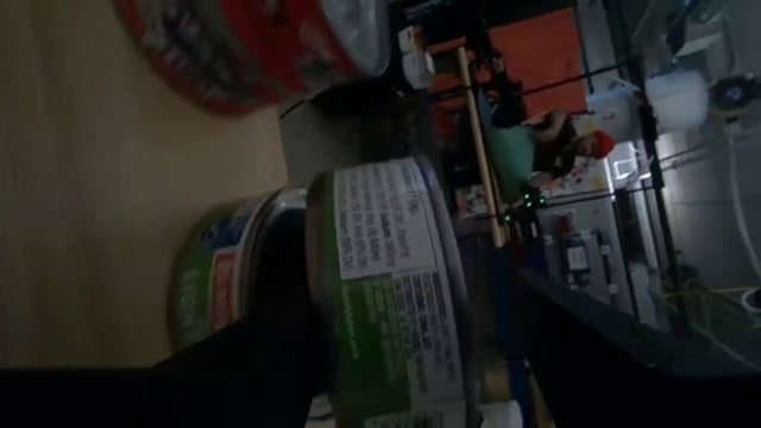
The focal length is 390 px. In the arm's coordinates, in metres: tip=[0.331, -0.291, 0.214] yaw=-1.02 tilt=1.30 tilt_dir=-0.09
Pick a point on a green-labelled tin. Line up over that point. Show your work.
Green-labelled tin: at (387, 290)
Going straight down, the gripper lands at: (211, 312)
Offset right in the picture ≈ -0.026 m (measured parallel to the ground, though from here the point appears right of the landing spot)
Offset up in the picture ≈ -0.011 m (measured parallel to the ground, though from here the point appears above the landing spot)
Picture right, in the arm's axes = (cos(yaw), sin(yaw)) = (cos(-1.02), sin(-1.02)) = (0.523, -0.852)
Picture up, in the arm's axes = (-sin(yaw), cos(yaw)) = (0.852, 0.523)
Move = offset right × picture right + offset up × picture up = -0.026 × (0.523, -0.852) + (-0.011) × (0.852, 0.523) = (-0.023, 0.016) m
Goal = tip + move = (0.331, -0.291) + (-0.023, 0.016) = (0.308, -0.275) m
Length of the move = √((-0.023)² + 0.016²) = 0.028 m
Lined up already (within 0.02 m)? 0.028 ≥ 0.02, so no
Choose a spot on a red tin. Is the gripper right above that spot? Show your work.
Red tin: at (256, 48)
Going straight down, the gripper lands at: (211, 312)
Offset right in the picture ≈ -0.042 m (measured parallel to the ground, though from here the point appears right of the landing spot)
Offset up in the picture ≈ 0.071 m
Picture right, in the arm's axes = (cos(yaw), sin(yaw)) = (cos(-1.02), sin(-1.02)) = (0.523, -0.852)
Picture up, in the arm's axes = (-sin(yaw), cos(yaw)) = (0.852, 0.523)
Move = offset right × picture right + offset up × picture up = -0.042 × (0.523, -0.852) + 0.071 × (0.852, 0.523) = (0.039, 0.073) m
Goal = tip + move = (0.331, -0.291) + (0.039, 0.073) = (0.370, -0.218) m
Length of the move = √(0.039² + 0.073²) = 0.083 m
Lined up (within 0.02 m)? 0.083 ≥ 0.02, so no
